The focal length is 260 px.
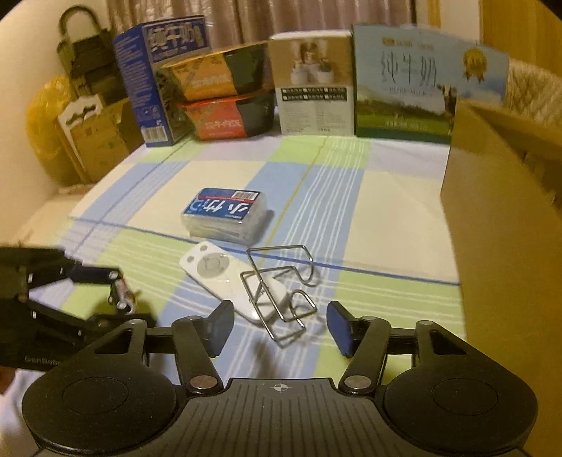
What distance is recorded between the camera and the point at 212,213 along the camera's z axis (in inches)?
10.07

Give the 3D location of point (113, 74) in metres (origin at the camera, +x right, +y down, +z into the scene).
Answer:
(-1.181, -1.188, 1.280)

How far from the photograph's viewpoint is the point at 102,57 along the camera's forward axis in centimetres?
114.1

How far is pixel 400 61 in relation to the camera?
292 mm

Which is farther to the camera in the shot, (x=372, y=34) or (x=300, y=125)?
(x=300, y=125)

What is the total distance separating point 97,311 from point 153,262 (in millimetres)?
85

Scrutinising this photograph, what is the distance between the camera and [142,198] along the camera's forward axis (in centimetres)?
36.1

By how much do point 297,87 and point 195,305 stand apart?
0.359m

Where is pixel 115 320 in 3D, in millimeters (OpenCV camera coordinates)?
(-113, 52, 147)

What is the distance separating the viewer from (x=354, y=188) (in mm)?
307

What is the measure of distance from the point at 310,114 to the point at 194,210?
0.268 m

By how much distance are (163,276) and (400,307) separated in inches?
8.81

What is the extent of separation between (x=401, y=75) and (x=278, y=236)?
1.024ft

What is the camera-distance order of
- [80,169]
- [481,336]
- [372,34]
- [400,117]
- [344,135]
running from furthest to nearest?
[80,169]
[344,135]
[400,117]
[372,34]
[481,336]

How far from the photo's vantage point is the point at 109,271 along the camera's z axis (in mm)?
195

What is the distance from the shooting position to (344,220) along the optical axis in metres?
0.271

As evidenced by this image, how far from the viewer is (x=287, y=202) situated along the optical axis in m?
0.303

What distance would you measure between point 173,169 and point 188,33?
335mm

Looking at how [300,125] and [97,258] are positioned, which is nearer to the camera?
[97,258]

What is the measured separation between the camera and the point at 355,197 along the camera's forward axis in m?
0.295

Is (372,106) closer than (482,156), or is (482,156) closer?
(482,156)

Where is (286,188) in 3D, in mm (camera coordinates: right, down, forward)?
(6, -69, 324)

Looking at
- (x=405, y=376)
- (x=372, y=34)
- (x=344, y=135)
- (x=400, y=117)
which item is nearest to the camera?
(x=405, y=376)
